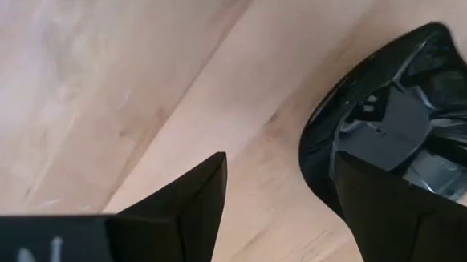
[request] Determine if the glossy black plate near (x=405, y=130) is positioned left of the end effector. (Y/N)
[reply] N
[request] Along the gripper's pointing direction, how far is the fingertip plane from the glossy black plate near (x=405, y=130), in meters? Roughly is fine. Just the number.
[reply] 0.03
